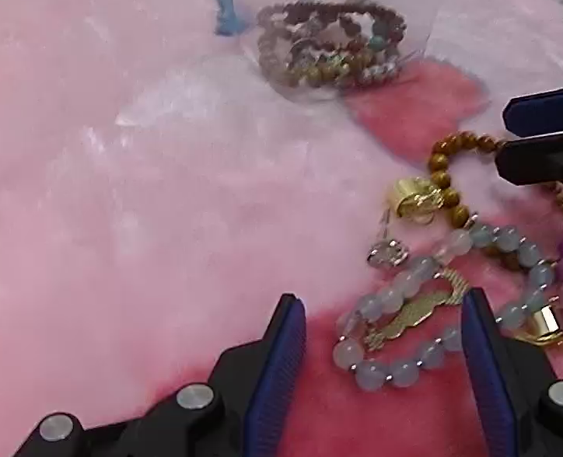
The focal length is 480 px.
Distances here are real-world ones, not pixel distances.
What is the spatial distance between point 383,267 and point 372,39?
0.107 meters

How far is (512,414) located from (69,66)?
0.225 meters

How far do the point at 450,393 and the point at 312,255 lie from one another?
58 mm

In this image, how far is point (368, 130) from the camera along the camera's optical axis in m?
0.182

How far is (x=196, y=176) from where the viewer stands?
162 millimetres

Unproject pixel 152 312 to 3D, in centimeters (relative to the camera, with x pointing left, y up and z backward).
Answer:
(3.7, -2.3, -12.9)

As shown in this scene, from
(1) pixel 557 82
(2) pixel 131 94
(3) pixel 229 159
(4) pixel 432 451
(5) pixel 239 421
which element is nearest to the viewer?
(5) pixel 239 421

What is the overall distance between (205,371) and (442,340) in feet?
0.212

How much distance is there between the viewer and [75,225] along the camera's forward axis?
145 mm

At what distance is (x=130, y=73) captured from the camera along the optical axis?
0.676ft

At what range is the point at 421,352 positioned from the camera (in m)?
0.123

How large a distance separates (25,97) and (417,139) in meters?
0.173

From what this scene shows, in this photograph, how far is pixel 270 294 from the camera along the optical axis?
136mm

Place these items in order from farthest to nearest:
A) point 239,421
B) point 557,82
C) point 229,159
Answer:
point 557,82
point 229,159
point 239,421

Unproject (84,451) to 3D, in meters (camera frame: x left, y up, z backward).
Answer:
(0.037, -0.040, -0.075)

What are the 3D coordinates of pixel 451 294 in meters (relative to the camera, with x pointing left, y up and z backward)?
(-0.050, -0.021, -0.137)

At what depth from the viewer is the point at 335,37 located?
0.614ft

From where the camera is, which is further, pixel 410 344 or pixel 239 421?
pixel 410 344

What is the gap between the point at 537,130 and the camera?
171mm

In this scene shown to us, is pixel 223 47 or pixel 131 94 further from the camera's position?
pixel 223 47

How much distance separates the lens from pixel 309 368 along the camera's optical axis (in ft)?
0.399

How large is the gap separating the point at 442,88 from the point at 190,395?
0.183 m

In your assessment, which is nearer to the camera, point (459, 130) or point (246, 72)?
point (459, 130)
